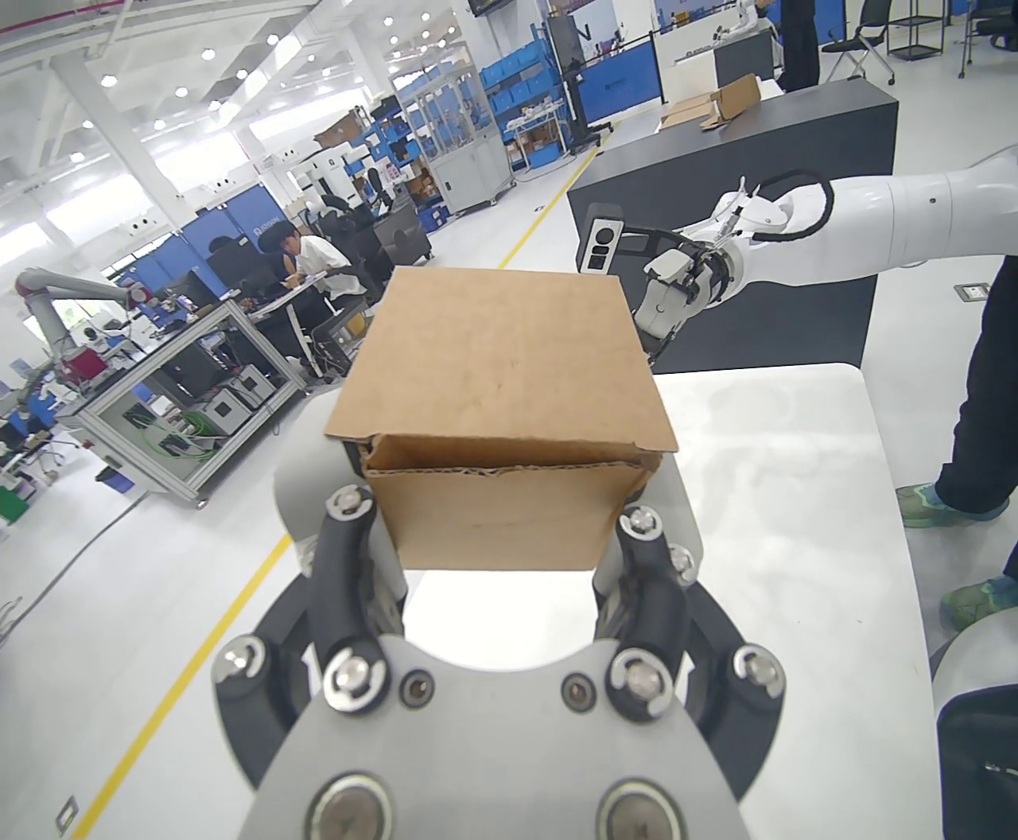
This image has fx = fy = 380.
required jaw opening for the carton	0.085 m.
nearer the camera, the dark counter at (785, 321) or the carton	The carton.
